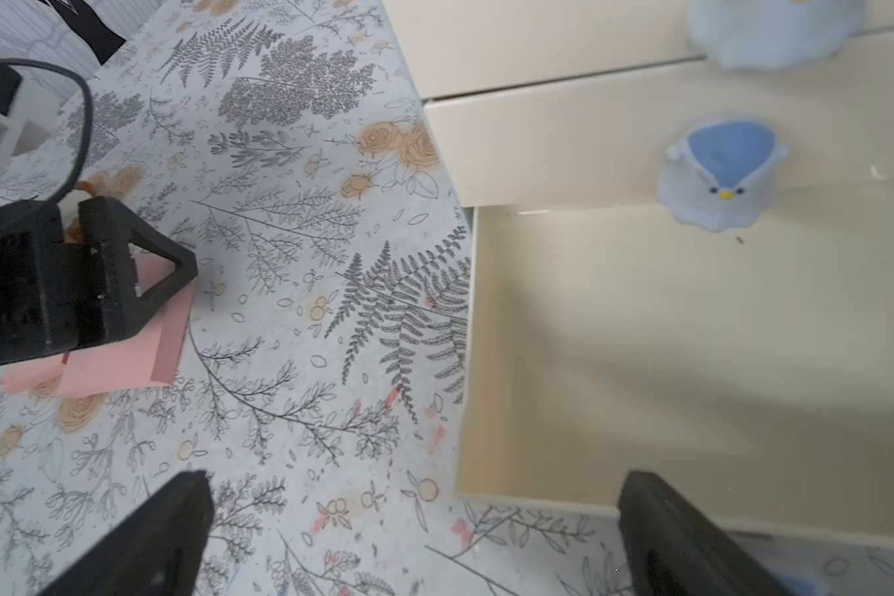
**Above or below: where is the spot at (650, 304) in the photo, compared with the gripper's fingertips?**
Above.

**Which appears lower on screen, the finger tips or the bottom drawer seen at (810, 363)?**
The finger tips.

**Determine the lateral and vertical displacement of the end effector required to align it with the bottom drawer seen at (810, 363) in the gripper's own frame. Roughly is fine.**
Right: 15 cm; down: 2 cm.

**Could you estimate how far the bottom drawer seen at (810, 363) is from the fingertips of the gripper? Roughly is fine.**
16 cm.

